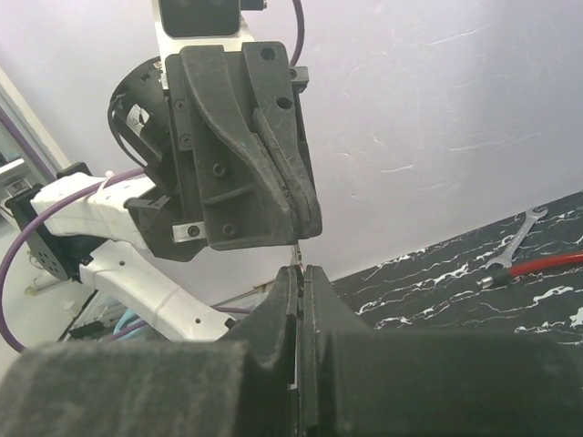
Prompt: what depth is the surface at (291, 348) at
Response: 7.2 centimeters

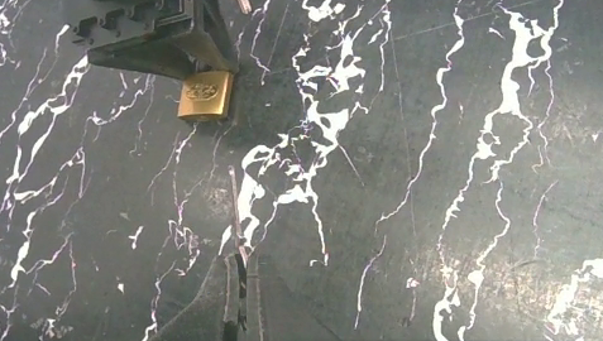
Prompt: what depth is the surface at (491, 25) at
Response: 33.0 centimeters

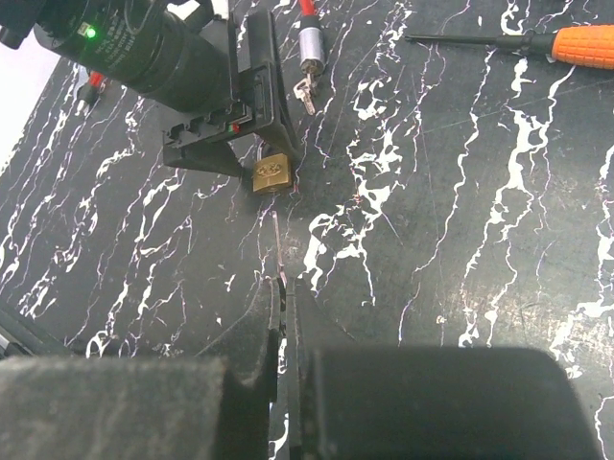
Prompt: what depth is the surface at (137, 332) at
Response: 40.2 centimeters

